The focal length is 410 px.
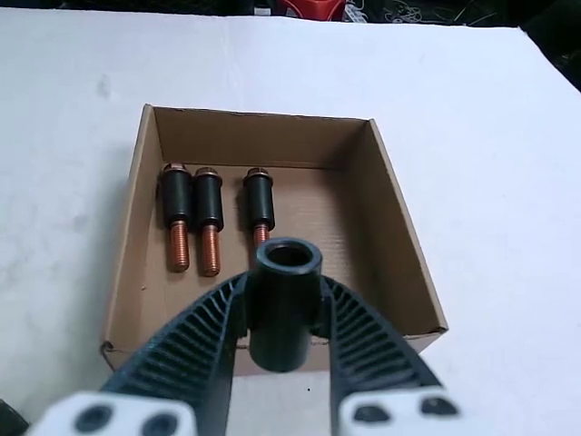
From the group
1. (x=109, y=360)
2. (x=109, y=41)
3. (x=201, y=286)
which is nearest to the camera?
(x=109, y=360)

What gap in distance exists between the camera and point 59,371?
0.647 ft

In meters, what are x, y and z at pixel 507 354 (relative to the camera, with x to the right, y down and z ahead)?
(0.122, 0.080, 0.241)

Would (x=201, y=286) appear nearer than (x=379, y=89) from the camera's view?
Yes

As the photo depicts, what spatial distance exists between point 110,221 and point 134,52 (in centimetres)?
19.0

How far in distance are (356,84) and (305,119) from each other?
14.4cm

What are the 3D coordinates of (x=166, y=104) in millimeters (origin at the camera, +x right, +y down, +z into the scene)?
(-107, -91, 329)

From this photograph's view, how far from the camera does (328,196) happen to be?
293 millimetres

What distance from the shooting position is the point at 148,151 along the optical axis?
239 mm

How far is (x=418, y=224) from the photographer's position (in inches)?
11.48

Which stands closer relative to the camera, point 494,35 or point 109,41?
point 109,41

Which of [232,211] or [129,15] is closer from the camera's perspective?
[232,211]

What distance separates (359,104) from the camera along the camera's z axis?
36.9 cm

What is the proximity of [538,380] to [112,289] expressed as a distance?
9.15 inches

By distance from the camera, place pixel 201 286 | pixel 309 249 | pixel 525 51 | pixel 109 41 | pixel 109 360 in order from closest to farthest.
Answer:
pixel 309 249 → pixel 109 360 → pixel 201 286 → pixel 109 41 → pixel 525 51

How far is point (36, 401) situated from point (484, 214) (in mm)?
300

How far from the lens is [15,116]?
0.295 m

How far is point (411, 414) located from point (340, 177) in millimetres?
241

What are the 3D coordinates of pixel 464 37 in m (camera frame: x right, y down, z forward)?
(0.193, -0.212, 0.483)

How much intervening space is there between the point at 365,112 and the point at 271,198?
0.148 meters

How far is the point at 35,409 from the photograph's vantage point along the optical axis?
18.6 centimetres

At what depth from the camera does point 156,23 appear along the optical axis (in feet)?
1.316

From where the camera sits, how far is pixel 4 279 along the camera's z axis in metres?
0.220
